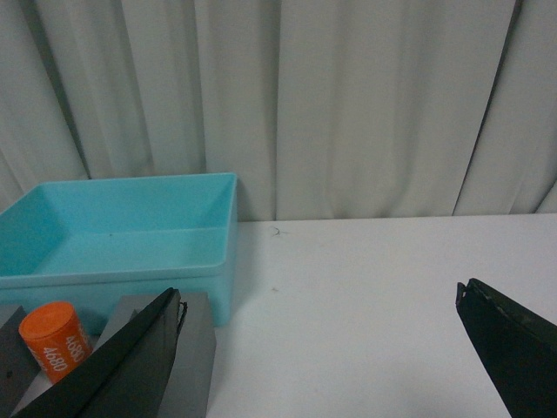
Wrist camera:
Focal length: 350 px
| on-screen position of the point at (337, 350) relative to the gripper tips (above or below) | below |
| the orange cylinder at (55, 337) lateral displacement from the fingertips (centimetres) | 21.8 left |
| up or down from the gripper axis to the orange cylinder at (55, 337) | down |
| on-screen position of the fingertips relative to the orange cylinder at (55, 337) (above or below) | above |
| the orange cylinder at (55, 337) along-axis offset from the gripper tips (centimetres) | 14.3 |
